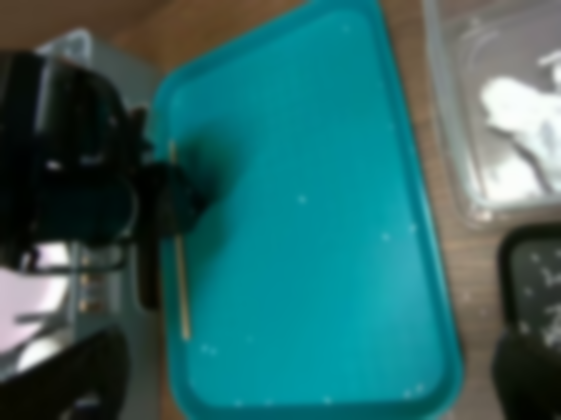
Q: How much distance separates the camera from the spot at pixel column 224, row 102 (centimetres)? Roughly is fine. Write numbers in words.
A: forty-six centimetres
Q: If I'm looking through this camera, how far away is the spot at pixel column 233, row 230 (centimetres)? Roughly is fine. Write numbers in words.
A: forty-two centimetres
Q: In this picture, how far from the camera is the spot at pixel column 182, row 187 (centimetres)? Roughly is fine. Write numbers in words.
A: thirty-seven centimetres
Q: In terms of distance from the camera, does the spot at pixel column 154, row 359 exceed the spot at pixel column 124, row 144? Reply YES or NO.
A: YES
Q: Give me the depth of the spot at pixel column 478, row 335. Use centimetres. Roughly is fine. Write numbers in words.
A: twenty-nine centimetres
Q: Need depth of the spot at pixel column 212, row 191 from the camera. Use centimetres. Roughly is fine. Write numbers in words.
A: forty-five centimetres
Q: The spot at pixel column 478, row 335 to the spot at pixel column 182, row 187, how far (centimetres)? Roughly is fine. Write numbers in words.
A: twenty-nine centimetres
